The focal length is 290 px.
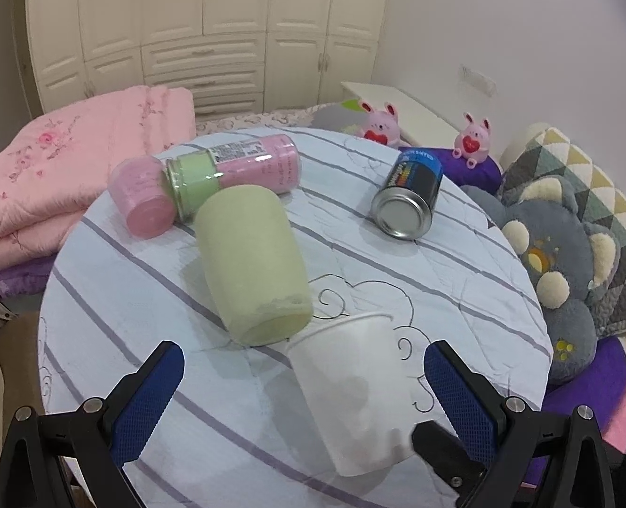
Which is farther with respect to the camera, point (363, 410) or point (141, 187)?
point (141, 187)

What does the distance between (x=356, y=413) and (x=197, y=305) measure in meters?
0.15

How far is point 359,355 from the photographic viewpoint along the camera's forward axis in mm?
144

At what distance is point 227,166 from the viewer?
0.844 ft

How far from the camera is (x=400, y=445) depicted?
0.12m

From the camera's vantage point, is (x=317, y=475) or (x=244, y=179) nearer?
(x=317, y=475)

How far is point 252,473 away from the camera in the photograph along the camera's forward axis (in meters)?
0.14

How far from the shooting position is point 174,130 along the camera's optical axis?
0.89 m

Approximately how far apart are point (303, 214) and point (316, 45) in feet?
6.00

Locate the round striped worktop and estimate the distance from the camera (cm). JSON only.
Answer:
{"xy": [449, 279], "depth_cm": 27.1}

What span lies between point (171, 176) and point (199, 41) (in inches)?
67.08

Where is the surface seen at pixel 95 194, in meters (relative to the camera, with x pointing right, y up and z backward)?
(-0.550, 0.155, -0.577)

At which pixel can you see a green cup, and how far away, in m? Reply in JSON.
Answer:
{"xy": [252, 262], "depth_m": 0.182}

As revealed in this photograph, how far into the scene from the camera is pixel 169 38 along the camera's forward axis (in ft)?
3.98

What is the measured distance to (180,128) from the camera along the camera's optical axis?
3.019ft

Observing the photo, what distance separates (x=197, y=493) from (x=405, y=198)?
295 millimetres

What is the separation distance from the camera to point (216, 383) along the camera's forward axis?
181mm

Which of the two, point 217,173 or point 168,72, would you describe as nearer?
point 217,173

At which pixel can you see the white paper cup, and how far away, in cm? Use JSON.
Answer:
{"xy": [352, 392], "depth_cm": 13.7}

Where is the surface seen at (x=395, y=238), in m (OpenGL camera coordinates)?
(0.088, 0.017, -0.303)
